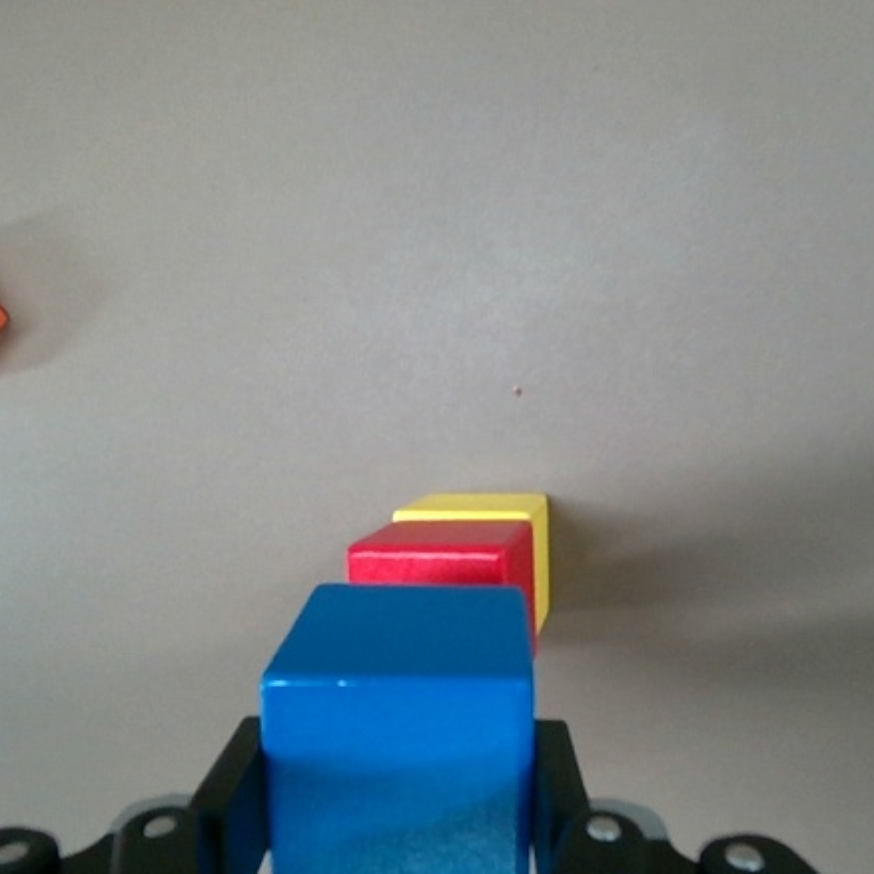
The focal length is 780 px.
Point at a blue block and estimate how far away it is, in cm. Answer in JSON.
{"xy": [400, 687], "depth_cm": 13.1}
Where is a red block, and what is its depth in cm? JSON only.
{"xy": [408, 553], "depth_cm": 20.0}
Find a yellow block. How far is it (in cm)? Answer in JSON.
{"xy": [443, 503], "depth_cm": 29.1}
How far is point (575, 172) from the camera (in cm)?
29.3
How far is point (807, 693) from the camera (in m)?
0.295
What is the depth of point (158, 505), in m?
0.355
